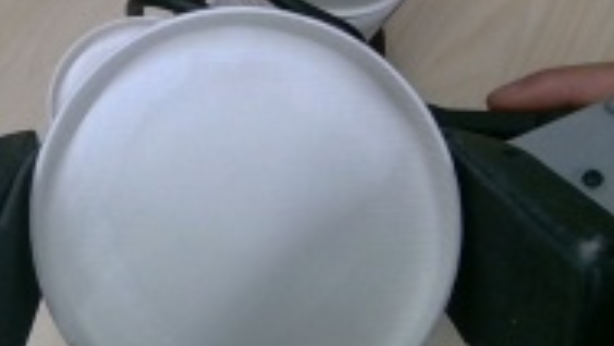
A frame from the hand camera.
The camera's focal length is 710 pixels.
How much distance separates the camera from the surface at (89, 252)? Answer: 0.084 m
How much distance separates the camera from the surface at (592, 282)? Answer: 0.075 m
How much distance separates the camera from the surface at (533, 102)? Answer: 0.252 m
How much distance separates the camera from the surface at (47, 239)? Answer: 0.084 m
How much distance separates the camera from the surface at (115, 292)? Answer: 0.085 m
